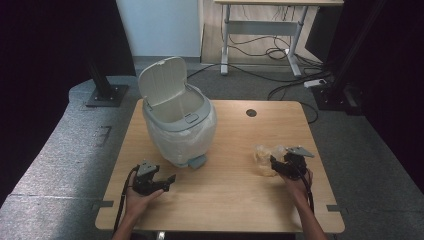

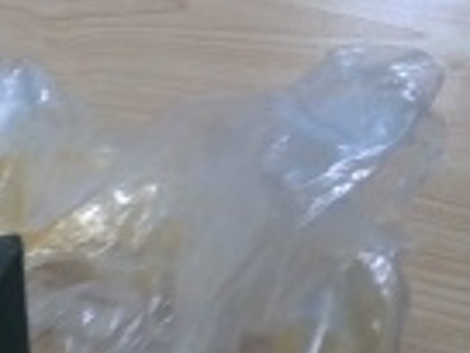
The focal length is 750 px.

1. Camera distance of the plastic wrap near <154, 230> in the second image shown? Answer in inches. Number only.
7
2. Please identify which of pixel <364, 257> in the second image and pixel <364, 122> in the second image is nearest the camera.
pixel <364, 257> in the second image
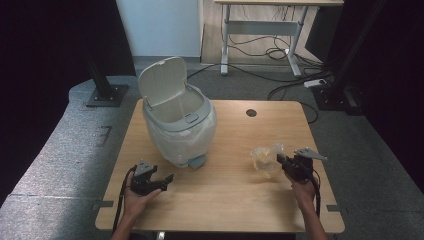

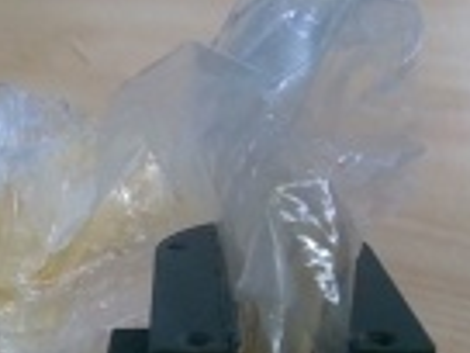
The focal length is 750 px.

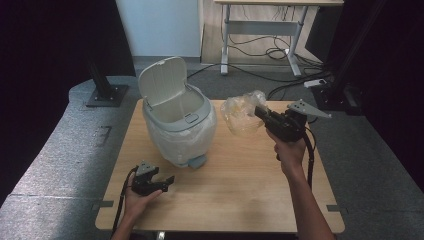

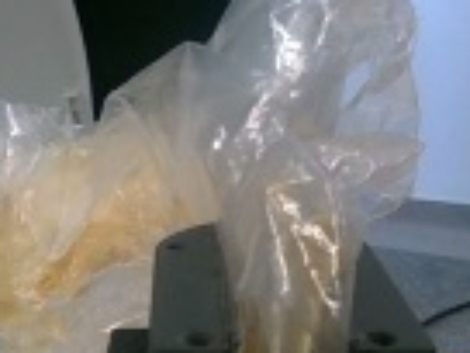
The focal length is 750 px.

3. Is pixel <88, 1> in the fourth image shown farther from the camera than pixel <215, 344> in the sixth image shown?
Yes.
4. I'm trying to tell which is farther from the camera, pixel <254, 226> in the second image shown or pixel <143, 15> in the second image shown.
pixel <143, 15> in the second image shown
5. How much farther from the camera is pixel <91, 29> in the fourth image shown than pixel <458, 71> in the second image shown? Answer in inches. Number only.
4
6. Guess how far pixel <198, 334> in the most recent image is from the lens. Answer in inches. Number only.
3
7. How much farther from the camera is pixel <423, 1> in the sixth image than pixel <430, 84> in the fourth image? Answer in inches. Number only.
58
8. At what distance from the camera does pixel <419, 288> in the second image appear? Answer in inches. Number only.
7
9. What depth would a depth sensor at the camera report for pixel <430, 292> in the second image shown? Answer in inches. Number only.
7
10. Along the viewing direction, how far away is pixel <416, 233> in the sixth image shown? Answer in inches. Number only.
76
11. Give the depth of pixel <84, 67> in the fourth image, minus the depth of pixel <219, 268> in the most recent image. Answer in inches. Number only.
8
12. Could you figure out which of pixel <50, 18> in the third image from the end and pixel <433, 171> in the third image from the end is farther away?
pixel <50, 18> in the third image from the end
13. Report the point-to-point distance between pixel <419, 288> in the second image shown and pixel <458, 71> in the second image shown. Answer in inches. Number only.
3
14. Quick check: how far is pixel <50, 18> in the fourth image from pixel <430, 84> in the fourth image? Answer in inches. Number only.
7
